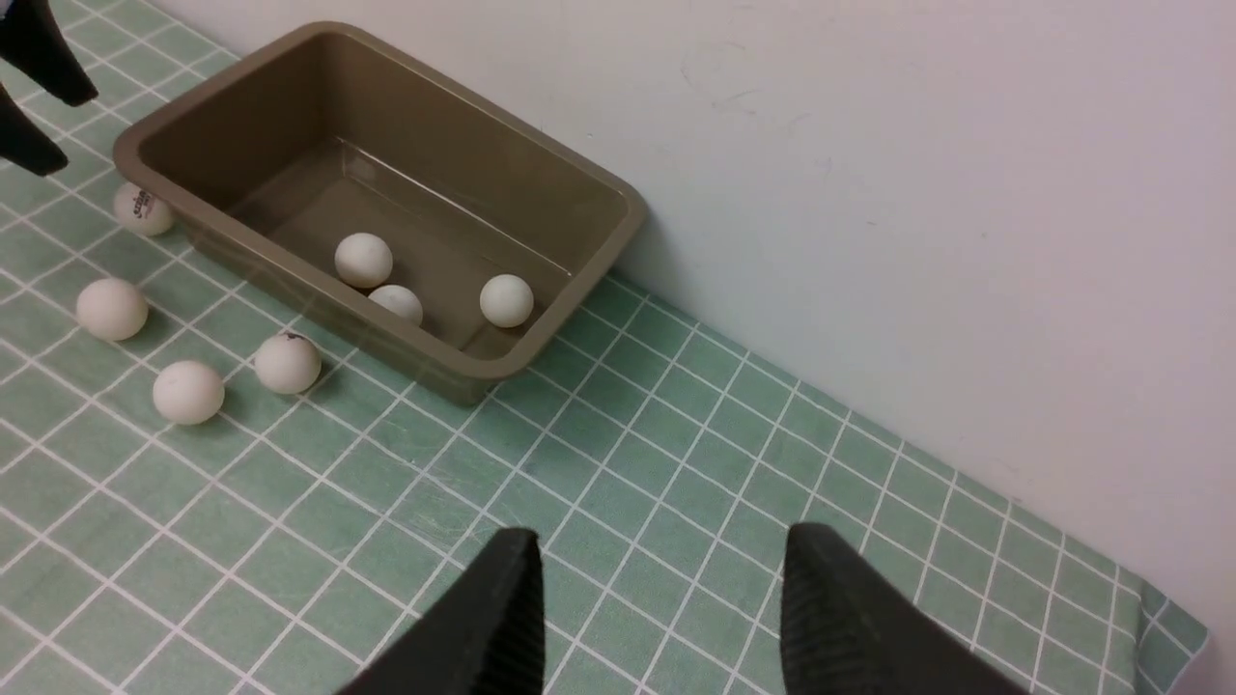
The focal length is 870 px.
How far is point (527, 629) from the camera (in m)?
0.104
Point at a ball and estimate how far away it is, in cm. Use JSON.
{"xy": [113, 310], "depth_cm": 54.8}
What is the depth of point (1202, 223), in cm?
50.0
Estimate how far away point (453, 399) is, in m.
0.604
